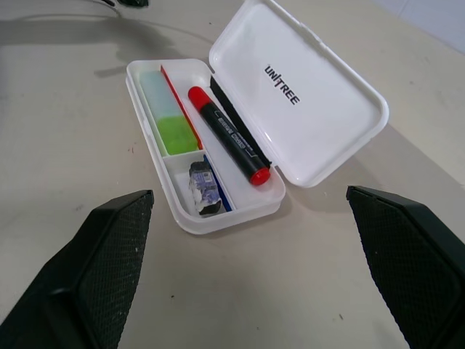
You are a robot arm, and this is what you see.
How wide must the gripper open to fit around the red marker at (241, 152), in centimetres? 1.7 centimetres
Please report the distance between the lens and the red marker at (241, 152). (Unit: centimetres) 23.4 centimetres
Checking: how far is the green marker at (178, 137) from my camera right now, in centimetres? 23.4 centimetres
